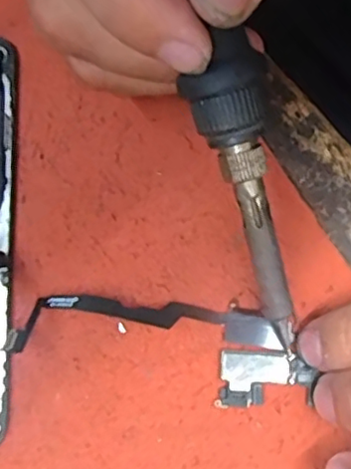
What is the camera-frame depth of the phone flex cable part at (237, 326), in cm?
18.9
